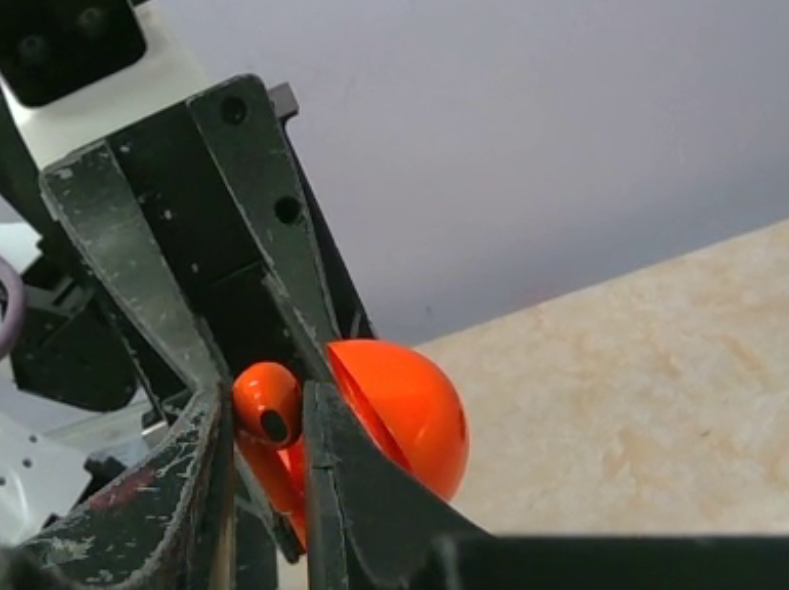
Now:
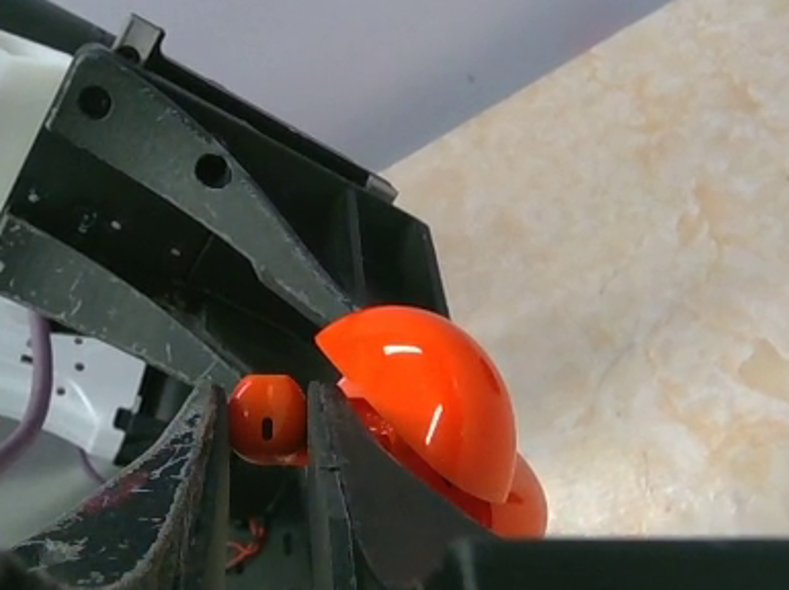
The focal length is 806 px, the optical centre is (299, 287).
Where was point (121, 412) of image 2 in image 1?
[55, 519]
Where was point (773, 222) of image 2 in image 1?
[687, 470]
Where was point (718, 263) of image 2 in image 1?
[637, 498]
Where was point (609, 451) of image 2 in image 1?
out of view
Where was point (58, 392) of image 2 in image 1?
out of view
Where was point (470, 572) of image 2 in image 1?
on the gripper
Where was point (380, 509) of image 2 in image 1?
on the gripper
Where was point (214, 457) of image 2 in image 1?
on the gripper
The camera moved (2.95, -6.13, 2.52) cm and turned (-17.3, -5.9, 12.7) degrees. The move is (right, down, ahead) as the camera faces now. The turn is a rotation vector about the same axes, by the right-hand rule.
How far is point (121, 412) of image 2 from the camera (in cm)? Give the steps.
Match in image 1: (55, 519)
Lens distortion: small
With the camera's turn undone = (55, 519) rotated by (17.3, 5.9, -12.7) degrees = (179, 304)
Disparity in y = 304 - 412 = -108 px
Pixels from centre = 304 - 287 = 17 px
Depth = (focal length · move down - pixels from centre · move ahead) / disparity = (806 · (-6.13) - 17 · 2.52) / (-108) = (-4940.78 - 42.84) / (-108) = -4983.62 / (-108) = 46.1 cm
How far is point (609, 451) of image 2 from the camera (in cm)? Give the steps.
Match in image 1: out of view, so can't triangulate
Depth by eye ≈ 45.9 cm
